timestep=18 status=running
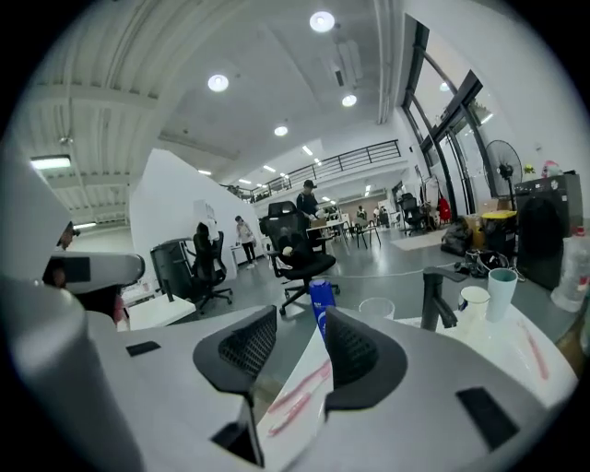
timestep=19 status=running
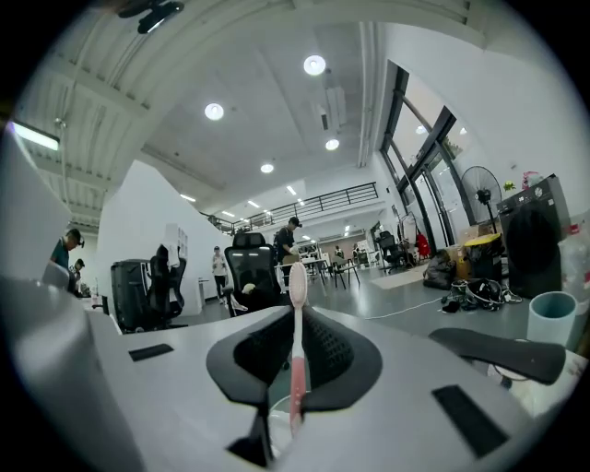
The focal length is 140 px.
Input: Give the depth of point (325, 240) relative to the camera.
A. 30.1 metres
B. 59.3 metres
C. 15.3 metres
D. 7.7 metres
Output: D
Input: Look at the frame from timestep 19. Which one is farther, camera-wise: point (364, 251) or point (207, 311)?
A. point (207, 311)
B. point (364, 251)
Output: B
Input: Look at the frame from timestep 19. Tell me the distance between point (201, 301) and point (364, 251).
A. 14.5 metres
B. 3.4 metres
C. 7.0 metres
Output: C
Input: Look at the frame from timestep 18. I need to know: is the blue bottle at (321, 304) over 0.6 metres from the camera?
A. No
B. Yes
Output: A
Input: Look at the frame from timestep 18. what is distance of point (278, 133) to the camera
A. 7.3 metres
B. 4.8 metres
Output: B
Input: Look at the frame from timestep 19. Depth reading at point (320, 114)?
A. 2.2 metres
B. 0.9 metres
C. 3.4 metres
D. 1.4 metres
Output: C
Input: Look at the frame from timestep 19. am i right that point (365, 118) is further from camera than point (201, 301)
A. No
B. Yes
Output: B
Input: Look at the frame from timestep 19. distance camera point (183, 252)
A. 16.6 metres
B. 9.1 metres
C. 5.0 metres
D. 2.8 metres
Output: D
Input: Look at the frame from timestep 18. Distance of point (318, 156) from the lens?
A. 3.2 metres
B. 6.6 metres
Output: B
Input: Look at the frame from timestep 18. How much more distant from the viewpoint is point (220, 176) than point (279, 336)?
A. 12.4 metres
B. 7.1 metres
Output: B
